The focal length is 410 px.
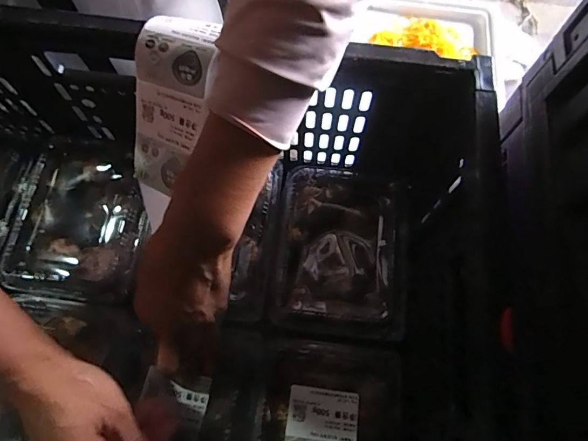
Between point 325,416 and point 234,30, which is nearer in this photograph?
point 234,30

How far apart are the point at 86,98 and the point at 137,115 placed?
0.320ft

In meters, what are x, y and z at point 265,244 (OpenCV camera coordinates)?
(-0.029, 0.024, 0.414)

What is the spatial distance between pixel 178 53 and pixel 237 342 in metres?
0.250

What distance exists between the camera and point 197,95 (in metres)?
0.302

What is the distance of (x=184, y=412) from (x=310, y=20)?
0.324m

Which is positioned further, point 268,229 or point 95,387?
point 268,229

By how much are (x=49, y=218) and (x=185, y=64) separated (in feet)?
0.801

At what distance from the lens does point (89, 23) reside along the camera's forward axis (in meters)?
0.311

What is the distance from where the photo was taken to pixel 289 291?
1.277ft

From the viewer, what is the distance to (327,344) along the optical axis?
38.3cm

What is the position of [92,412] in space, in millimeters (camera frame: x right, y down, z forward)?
(-132, 126, 266)

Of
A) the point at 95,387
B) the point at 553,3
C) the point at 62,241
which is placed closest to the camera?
the point at 95,387

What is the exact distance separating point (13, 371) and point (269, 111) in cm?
23.0

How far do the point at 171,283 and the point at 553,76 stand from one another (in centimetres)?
28.8

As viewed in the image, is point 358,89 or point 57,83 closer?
point 358,89

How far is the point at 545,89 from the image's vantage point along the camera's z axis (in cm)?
26.5

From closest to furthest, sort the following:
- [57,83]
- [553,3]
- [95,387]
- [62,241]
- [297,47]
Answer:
[297,47] → [95,387] → [57,83] → [62,241] → [553,3]

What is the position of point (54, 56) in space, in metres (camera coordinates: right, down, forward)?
(-0.202, -0.139, 0.342)

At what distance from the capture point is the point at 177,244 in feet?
0.918

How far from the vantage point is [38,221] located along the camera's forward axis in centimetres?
41.9

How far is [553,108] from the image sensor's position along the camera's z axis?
0.255 metres

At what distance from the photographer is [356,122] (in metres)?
0.368
